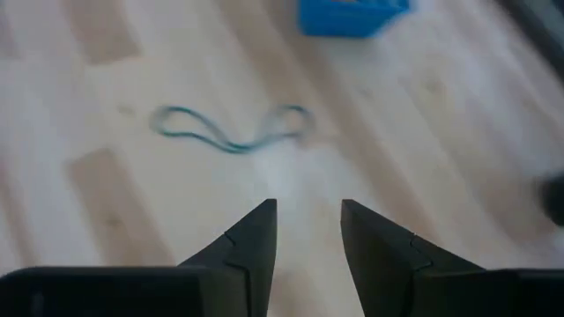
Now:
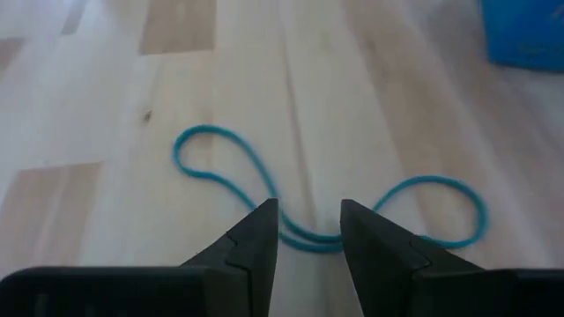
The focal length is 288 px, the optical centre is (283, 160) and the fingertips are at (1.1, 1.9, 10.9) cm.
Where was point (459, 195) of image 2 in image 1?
[303, 114]
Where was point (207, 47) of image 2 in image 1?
[135, 51]
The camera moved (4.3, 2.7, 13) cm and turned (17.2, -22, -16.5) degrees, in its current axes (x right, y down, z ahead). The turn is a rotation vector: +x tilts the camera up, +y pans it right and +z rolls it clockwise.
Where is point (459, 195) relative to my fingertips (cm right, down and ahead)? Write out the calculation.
Match in image 1: (303, 114)
Lens distortion: too large to triangulate
Depth: about 12.6 cm
Right of the camera = (x - centre x) * depth / focal length = (459 - 283) * 12.6 / 288 = 7.7 cm
Down from the camera = (y - centre y) * depth / focal length = (195 - 160) * 12.6 / 288 = 1.5 cm
Offset = (right, down, depth) - fingertips = (7.7, 1.5, 12.6) - (1.1, 1.9, 10.9) = (6.6, -0.4, 1.7) cm
Between the fingers? no
